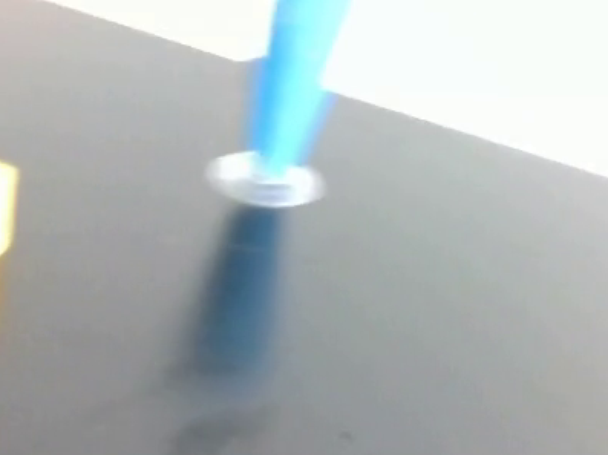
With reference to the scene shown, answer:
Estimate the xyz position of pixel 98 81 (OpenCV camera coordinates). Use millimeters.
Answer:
(-120, -85, 565)

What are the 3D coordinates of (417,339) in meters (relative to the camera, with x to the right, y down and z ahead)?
(0.050, 0.050, 0.408)

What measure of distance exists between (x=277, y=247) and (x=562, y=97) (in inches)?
11.22

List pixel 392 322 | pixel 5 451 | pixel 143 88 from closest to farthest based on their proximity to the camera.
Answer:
pixel 5 451 → pixel 392 322 → pixel 143 88

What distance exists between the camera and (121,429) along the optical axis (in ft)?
1.061

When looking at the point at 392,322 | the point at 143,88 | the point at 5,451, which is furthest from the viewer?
the point at 143,88

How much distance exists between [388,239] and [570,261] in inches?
4.04

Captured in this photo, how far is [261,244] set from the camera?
45.2 centimetres

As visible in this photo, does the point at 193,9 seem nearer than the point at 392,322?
No

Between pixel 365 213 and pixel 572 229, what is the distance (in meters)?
0.125

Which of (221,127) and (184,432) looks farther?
(221,127)

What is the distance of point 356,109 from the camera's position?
2.023 feet

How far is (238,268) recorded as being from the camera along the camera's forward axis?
1.409 ft

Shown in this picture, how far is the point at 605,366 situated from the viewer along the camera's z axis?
16.35 inches

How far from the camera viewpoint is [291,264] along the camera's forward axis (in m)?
0.441

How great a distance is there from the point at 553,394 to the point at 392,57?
0.319m

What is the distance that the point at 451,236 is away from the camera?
0.494 meters

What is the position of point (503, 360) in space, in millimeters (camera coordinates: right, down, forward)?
(89, 59, 405)

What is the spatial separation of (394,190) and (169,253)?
155 millimetres

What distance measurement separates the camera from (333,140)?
571mm

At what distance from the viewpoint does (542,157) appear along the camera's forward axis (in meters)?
0.610

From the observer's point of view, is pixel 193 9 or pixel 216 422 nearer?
pixel 216 422

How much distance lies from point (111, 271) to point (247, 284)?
0.060 metres
